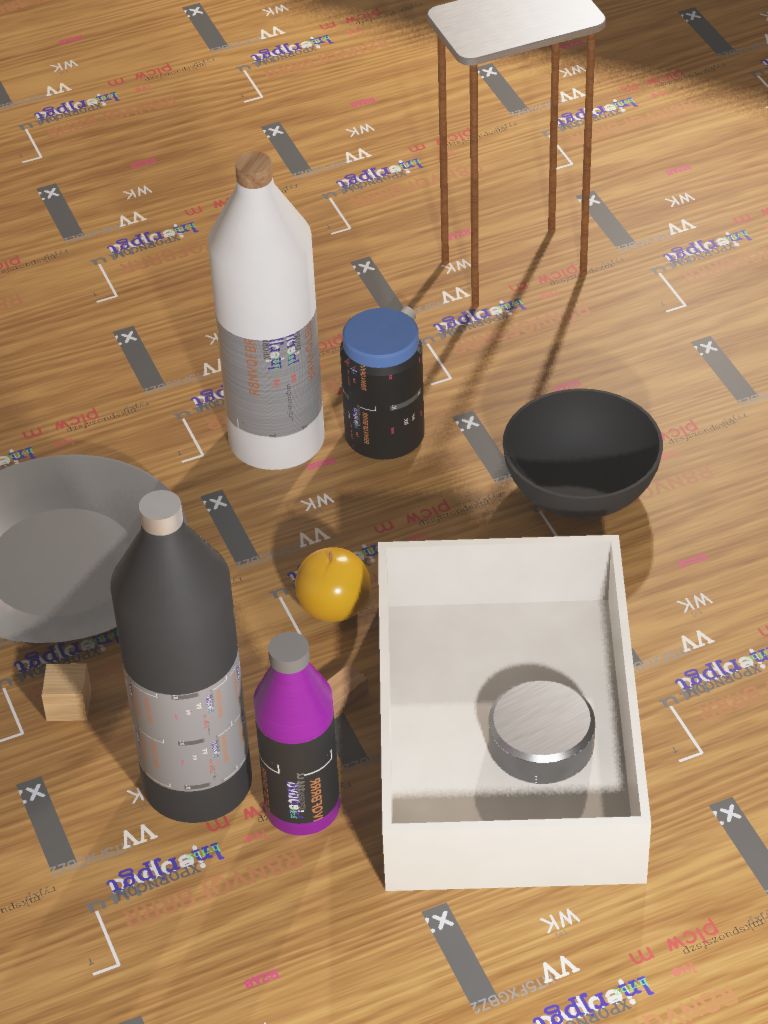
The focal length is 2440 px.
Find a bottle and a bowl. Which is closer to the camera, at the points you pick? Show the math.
Bottle: at (181, 666), depth ≈ 179.3 cm
Bowl: at (582, 452), depth ≈ 219.6 cm
Compare the depths: 179.3 < 219.6
Closer: bottle
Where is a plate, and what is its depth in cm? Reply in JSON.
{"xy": [65, 543], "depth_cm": 214.0}
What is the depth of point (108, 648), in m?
2.06
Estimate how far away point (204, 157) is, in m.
2.54
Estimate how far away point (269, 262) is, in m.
2.04
